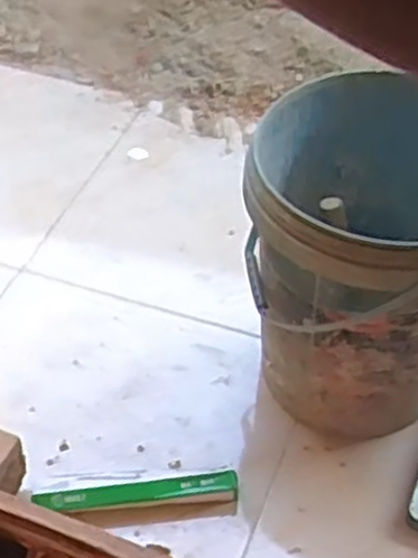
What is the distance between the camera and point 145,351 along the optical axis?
1.173 m

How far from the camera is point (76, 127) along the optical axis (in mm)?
1569

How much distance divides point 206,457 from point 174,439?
5.3cm

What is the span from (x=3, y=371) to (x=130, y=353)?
182 mm

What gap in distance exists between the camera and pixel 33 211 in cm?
139.0

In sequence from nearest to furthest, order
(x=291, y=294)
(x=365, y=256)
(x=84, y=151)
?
(x=365, y=256) → (x=291, y=294) → (x=84, y=151)

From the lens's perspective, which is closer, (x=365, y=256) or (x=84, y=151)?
(x=365, y=256)

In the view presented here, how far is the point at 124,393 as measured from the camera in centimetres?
111.1

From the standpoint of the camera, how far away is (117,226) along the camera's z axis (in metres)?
1.379

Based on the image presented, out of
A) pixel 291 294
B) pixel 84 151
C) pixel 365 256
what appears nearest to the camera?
pixel 365 256

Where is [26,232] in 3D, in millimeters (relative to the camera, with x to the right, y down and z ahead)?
(-301, -73, 1353)

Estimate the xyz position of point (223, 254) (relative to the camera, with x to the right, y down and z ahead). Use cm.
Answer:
(2.4, -3.6, 130.7)

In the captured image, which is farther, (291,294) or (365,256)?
(291,294)

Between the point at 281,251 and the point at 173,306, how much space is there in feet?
1.366

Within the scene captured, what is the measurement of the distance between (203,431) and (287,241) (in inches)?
13.87

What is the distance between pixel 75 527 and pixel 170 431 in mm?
839

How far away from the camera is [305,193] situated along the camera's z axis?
41.27 inches

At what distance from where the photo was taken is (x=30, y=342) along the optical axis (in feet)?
3.890

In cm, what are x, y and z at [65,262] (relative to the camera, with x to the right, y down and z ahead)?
(-23.0, -2.3, 130.9)

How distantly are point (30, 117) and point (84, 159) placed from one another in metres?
0.166

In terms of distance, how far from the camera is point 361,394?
3.230 ft

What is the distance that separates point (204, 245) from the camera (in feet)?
4.372

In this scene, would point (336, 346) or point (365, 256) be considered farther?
point (336, 346)
